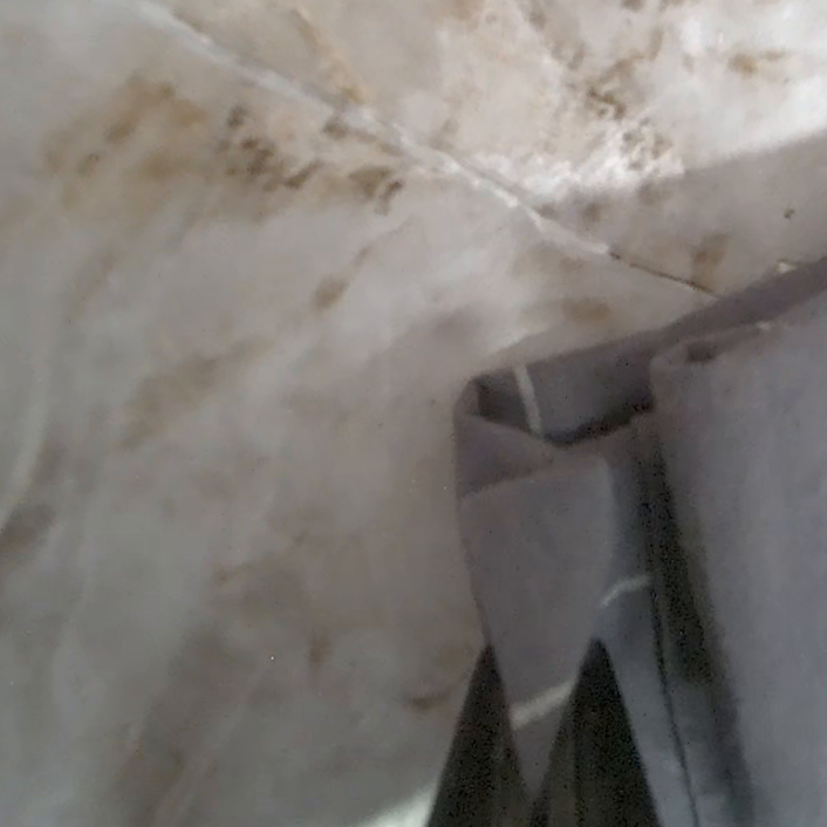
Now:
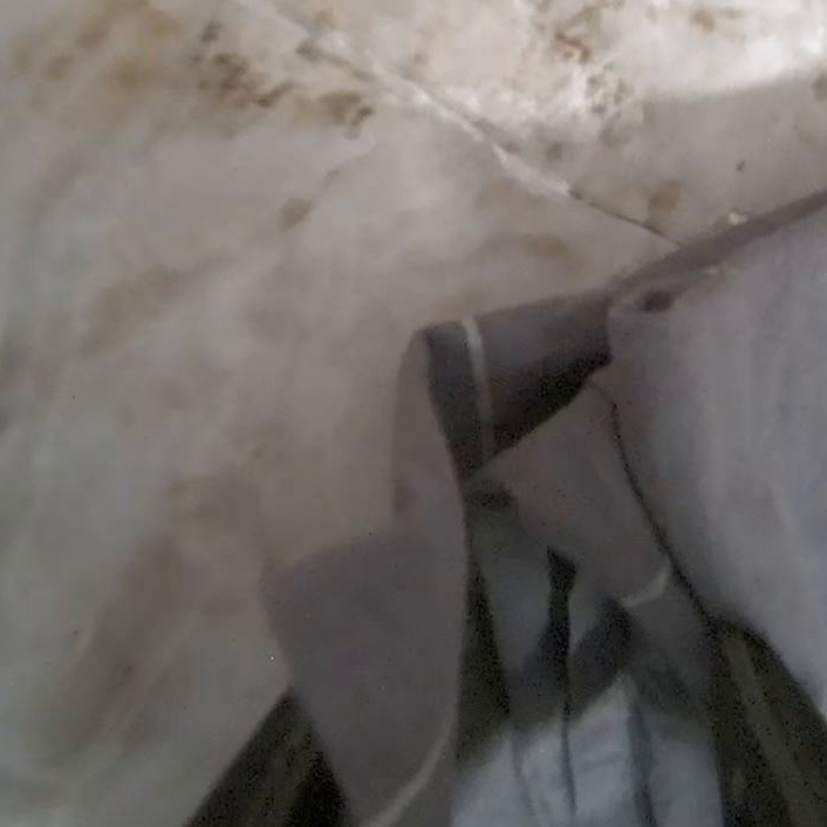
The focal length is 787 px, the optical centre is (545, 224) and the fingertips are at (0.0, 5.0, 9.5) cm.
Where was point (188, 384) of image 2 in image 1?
[228, 473]
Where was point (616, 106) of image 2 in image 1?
[654, 160]
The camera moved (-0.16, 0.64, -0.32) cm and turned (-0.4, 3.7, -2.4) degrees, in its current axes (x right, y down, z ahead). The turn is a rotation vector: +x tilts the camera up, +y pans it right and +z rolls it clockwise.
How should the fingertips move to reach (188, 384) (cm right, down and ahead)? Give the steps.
In image 1: (228, 473)
Lens distortion: small
Corrected for the turn = (228, 473) rotated by (0.4, -3.7, 2.4) degrees = (158, 459)
Parallax in y = 459 − 384 = 75 px
Pixels from centre = 459 − 224 = 235 px
Depth = (focal length × move down − pixels from centre × move ahead) / parallax = (787 × 0.64 − 235 × (-0.32)) / 75 = (503.68 − (-75.2)) / 75 = 578.88 / 75 = 7.7 cm
Right of the camera = (x − centre x) × depth / focal length = (188 − 545) × 7.7 / 787 = -3.5 cm
Down from the camera = (y − centre y) × depth / focal length = (384 − 224) × 7.7 / 787 = 1.6 cm
Offset = (right, down, depth) − fingertips = (-3.5, 1.6, 7.7) − (0.0, 5.0, 9.5) = (-3.5, -3.4, -1.8) cm
Would the fingertips close on that exact spot? no
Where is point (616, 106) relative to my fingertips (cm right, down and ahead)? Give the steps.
In image 1: (654, 160)
Lens distortion: small
Corrected for the turn = (654, 160) rotated by (0.4, -3.7, 2.4) degrees = (605, 158)
Parallax in y = 158 − 106 = 52 px
Pixels from centre = 158 − 224 = -66 px
Depth = (focal length × move down − pixels from centre × move ahead) / parallax = (787 × 0.64 − (-66) × (-0.32)) / 52 = (503.68 − 21.12) / 52 = 482.56 / 52 = 9.3 cm
Right of the camera = (x − centre x) × depth / focal length = (616 − 545) × 9.3 / 787 = 0.8 cm
Down from the camera = (y − centre y) × depth / focal length = (106 − 224) × 9.3 / 787 = -1.4 cm
Offset = (right, down, depth) − fingertips = (0.8, -1.4, 9.3) − (0.0, 5.0, 9.5) = (0.8, -6.4, -0.2) cm
Would the fingertips close on that exact spot? no
